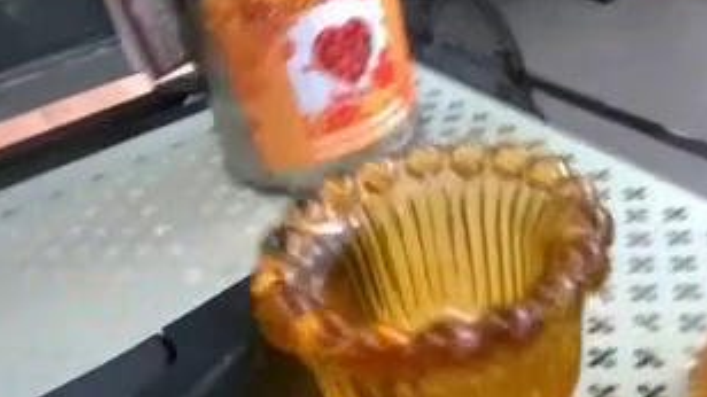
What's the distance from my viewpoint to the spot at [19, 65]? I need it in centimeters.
About 359.6 cm.
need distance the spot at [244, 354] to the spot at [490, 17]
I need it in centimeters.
About 176.0 cm.
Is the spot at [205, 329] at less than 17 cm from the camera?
Yep.
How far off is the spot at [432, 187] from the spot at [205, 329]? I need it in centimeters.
About 3.1 cm.
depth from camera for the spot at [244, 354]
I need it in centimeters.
About 7.4 cm.
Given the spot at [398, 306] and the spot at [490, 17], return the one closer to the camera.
The spot at [398, 306].
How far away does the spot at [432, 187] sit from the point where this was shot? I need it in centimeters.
About 9.3 cm.
